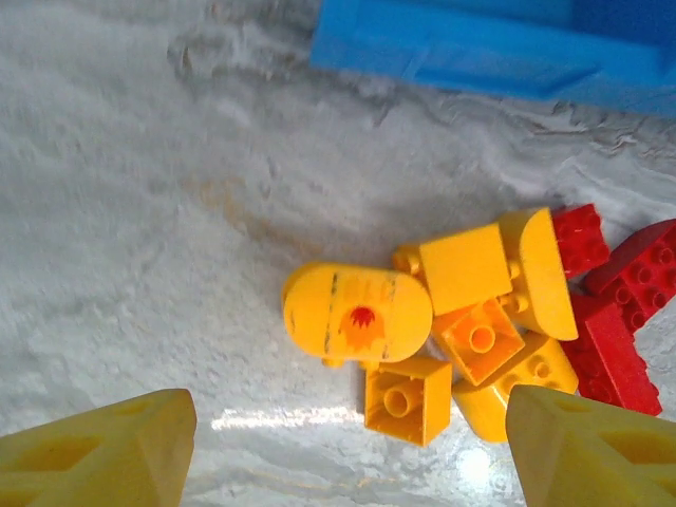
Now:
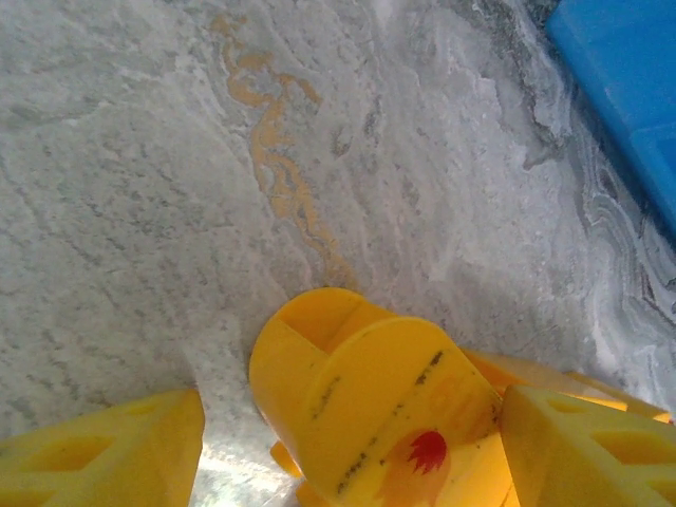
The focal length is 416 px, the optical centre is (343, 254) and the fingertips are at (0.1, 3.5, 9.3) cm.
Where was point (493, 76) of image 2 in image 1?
[322, 97]
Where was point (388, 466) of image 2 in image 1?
[344, 332]
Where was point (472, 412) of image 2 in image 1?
[375, 287]
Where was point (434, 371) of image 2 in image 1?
[338, 282]
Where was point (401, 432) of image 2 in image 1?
[340, 315]
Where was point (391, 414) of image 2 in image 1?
[329, 312]
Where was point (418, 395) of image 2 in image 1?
[337, 297]
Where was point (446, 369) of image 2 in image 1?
[343, 278]
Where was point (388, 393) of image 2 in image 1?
[320, 305]
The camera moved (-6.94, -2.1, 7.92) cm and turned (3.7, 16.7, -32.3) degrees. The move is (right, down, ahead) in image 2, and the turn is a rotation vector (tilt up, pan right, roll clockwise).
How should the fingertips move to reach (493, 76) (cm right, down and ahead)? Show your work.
In image 1: (322, 97)
Lens distortion: small
With the camera's turn undone = (322, 97) rotated by (-3.7, -16.7, 32.3) degrees = (287, 102)
Parallax in x = 287 - 493 = -206 px
Pixels from centre = 287 - 343 = -56 px
Depth = (focal length * move right - pixels from centre * move ahead) / parallax = (416 * (-6.94) - (-56) * 7.92) / (-206) = (-2887.04 - (-443.52)) / (-206) = -2443.52 / (-206) = 11.9 cm
Right of the camera = (x - centre x) * depth / focal length = (493 - 343) * 11.9 / 416 = 4.3 cm
Down from the camera = (y - centre y) * depth / focal length = (76 - 254) * 11.9 / 416 = -5.1 cm
From the fingertips = (right, down, depth) - fingertips = (4.3, -5.1, 11.9) - (0.1, 3.5, 9.3) = (4.2, -8.6, 2.6) cm
Between the fingers? no
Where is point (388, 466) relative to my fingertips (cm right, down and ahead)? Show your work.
In image 1: (344, 332)
Lens distortion: small
With the camera's turn undone = (344, 332) rotated by (-3.7, -16.7, 32.3) degrees = (171, 317)
Parallax in x = 171 - 388 = -217 px
Pixels from centre = 171 - 343 = -172 px
Depth = (focal length * move right - pixels from centre * move ahead) / parallax = (416 * (-6.94) - (-172) * 7.92) / (-217) = (-2887.04 - (-1362.24)) / (-217) = -1524.8 / (-217) = 7.0 cm
Right of the camera = (x - centre x) * depth / focal length = (388 - 343) * 7.0 / 416 = 0.8 cm
Down from the camera = (y - centre y) * depth / focal length = (466 - 254) * 7.0 / 416 = 3.6 cm
From the fingertips = (right, down, depth) - fingertips = (0.8, 3.6, 7.0) - (0.1, 3.5, 9.3) = (0.7, 0.1, -2.3) cm
Between the fingers? yes
